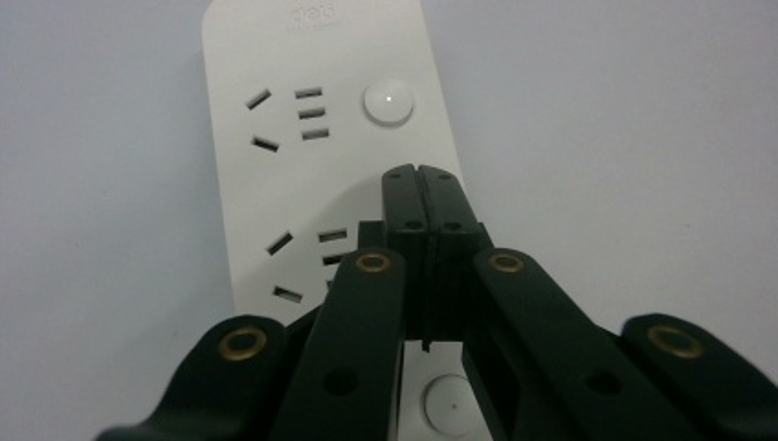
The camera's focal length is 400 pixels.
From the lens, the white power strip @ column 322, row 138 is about 11.7 centimeters away.
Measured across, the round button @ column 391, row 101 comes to 1.5 centimeters.
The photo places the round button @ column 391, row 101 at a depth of 11.9 centimeters.
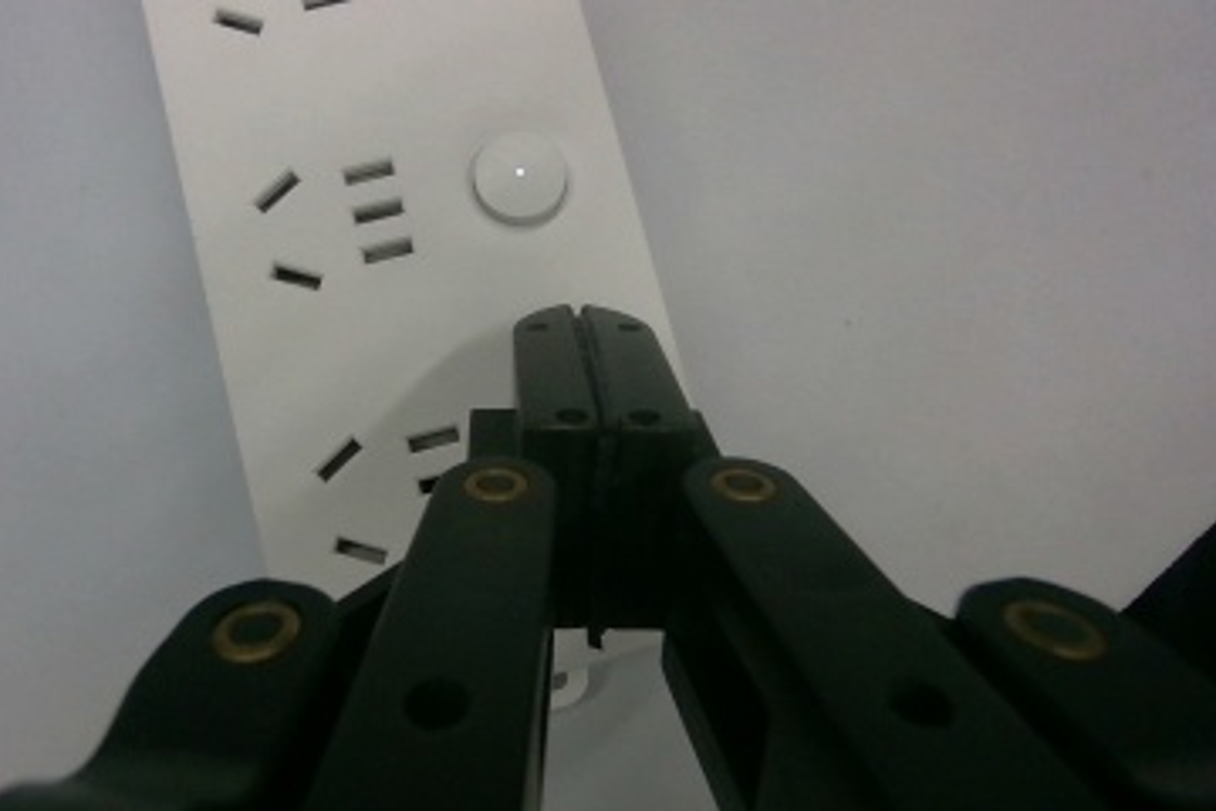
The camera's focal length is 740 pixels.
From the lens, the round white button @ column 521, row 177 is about 11.6 centimeters away.
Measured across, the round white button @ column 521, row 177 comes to 1.5 centimeters.
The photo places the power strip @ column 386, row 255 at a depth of 11.7 centimeters.
